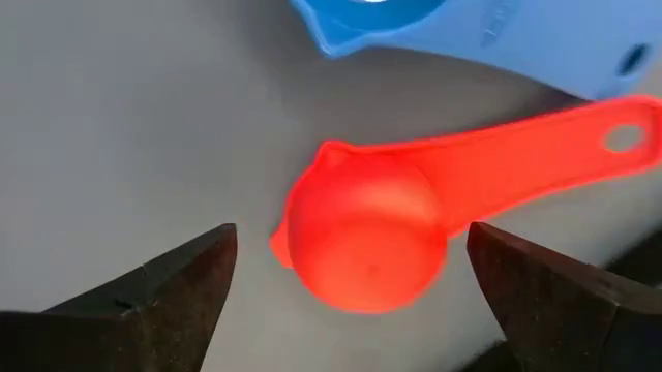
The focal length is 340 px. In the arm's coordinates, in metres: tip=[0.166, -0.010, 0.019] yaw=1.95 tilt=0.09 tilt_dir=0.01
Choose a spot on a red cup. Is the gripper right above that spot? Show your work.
Red cup: at (366, 243)
Spot straight below the gripper: (362, 233)
Offset right in the image ≈ 0.002 m
Offset up in the image ≈ -0.004 m
Image right, in the arm's axes = (cos(yaw), sin(yaw)) = (cos(1.95), sin(1.95)) = (-0.370, 0.929)
Image up, in the arm's axes = (-sin(yaw), cos(yaw)) = (-0.929, -0.370)
Move = offset right · image right + offset up · image up = 0.002 · (-0.370, 0.929) + (-0.004) · (-0.929, -0.370) = (0.003, 0.003) m
Target = tip + move = (0.166, -0.010) + (0.003, 0.003) = (0.169, -0.007) m
Distance to move = √(0.003² + 0.003²) = 0.004 m
Lined up (within 0.02 m)? 0.004 < 0.02, so yes
